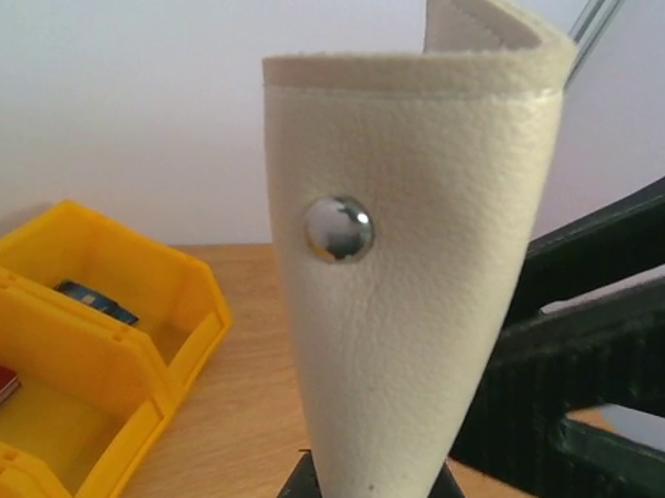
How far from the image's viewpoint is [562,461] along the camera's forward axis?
6.9cm

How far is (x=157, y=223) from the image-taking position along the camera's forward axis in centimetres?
62.2

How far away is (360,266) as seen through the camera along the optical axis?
0.050 meters

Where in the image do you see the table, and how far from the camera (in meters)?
(242,475), 0.445 meters

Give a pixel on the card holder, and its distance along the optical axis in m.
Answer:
(400, 317), 0.050 m

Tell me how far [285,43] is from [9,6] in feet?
0.755

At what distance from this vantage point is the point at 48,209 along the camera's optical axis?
548mm

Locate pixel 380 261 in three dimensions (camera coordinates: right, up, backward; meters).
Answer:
(0.004, -0.001, -0.049)

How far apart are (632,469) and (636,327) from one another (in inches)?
0.82

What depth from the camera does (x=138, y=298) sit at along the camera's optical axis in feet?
1.764

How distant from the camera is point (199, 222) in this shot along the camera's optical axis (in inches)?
25.58

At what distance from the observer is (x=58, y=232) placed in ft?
1.630

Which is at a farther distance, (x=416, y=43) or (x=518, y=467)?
(x=416, y=43)

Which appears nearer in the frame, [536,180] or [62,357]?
[536,180]

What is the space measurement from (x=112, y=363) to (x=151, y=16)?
0.928ft

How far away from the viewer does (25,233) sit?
1.514ft

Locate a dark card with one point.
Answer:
(91, 300)

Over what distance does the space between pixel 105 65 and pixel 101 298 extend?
20.5cm

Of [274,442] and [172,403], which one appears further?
[274,442]

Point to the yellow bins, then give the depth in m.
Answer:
(156, 374), 0.420 m

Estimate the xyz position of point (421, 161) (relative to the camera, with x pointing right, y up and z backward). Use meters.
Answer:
(0.007, 0.007, -0.046)
